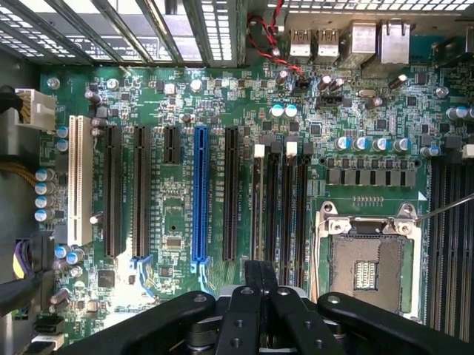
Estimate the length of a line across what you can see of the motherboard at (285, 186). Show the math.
Actual size ≈ 26.8 cm
Opposite edges: (43, 202), (429, 178)
Size in the image = √((429 − 43)² + (202 − 178)²) = 387 px
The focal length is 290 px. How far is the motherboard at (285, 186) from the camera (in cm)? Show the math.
Depth = focal length × actual size ÷ size in the image = 290 × 26.8 ÷ 387 = 20.1 cm
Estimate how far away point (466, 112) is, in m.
0.197
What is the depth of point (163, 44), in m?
0.170
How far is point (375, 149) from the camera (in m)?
0.201
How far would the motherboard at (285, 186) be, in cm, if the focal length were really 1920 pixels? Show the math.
Depth = focal length × actual size ÷ size in the image = 1920 × 26.8 ÷ 387 = 133.0 cm
